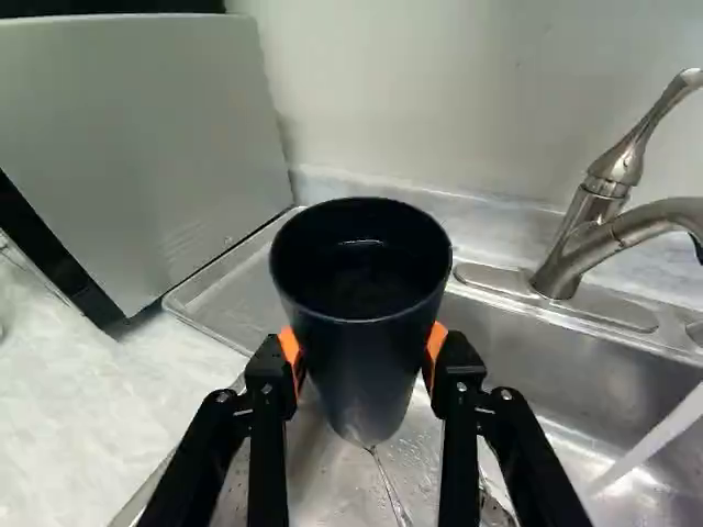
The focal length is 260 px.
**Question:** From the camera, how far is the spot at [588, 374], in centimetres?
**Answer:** 36.1

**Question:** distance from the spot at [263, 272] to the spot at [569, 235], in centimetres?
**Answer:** 43.4

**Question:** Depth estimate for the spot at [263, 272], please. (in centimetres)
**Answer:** 44.2

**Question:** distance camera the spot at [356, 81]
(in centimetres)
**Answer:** 42.4

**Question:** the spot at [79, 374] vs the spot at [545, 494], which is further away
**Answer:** spot at [79, 374]

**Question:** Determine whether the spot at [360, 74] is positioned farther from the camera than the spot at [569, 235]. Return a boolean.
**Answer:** True

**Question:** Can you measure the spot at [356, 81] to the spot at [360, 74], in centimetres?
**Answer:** 1.3

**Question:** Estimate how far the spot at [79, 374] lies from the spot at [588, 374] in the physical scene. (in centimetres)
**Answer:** 65.1

